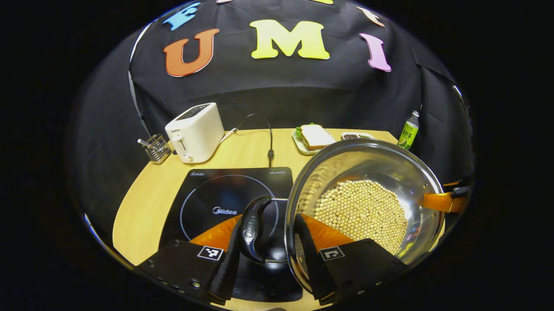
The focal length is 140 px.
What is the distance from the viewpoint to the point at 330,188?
8.18 inches

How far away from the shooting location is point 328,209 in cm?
18.3

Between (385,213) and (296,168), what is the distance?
26.7 centimetres

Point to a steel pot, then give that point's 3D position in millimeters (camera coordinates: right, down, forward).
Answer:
(376, 164), at (177, 15, 197)

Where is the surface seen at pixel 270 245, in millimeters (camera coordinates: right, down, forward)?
(-9, 158, 176)

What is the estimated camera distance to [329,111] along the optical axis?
612 millimetres

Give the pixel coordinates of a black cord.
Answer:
(271, 154)

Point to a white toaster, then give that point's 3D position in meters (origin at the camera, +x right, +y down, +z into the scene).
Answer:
(194, 131), at (-0.227, -0.080, 0.334)

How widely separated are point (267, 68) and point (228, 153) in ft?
1.418

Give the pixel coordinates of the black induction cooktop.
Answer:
(216, 194)

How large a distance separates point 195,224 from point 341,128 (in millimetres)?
759

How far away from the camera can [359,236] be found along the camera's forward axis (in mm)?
140

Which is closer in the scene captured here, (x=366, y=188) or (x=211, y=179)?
(x=366, y=188)

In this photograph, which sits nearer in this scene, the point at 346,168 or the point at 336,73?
the point at 346,168

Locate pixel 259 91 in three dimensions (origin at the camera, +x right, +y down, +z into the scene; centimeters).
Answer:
(-7.5, -32.5, 54.1)

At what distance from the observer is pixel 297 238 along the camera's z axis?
10.2cm

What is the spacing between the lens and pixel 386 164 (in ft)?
0.619

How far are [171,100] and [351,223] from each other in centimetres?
83.5

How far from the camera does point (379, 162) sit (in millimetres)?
193

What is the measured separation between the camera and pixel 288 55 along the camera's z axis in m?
0.439

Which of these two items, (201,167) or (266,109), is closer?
(201,167)

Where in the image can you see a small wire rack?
(156, 147)
